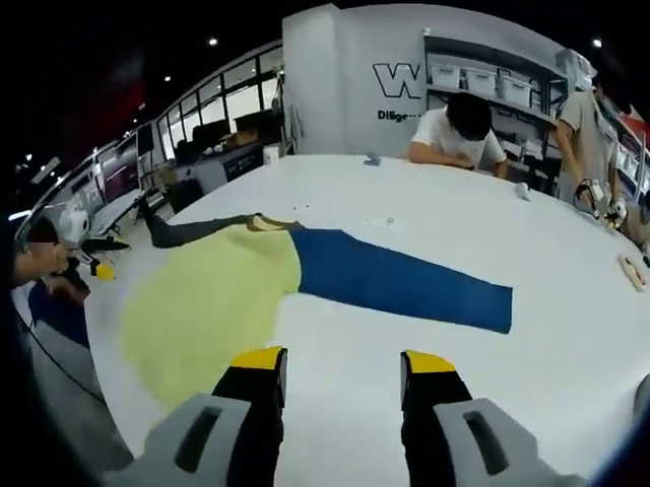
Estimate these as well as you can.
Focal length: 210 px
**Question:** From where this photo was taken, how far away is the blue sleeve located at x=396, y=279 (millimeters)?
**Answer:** 302mm.

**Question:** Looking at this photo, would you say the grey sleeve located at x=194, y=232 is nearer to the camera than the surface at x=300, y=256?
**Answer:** Nope.

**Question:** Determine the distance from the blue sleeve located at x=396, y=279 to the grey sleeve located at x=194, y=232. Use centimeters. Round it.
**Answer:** 49cm.

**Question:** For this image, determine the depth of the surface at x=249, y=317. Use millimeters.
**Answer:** 258mm.

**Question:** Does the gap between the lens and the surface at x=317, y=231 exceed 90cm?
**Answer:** Nope.

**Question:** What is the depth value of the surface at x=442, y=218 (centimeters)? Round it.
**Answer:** 43cm.

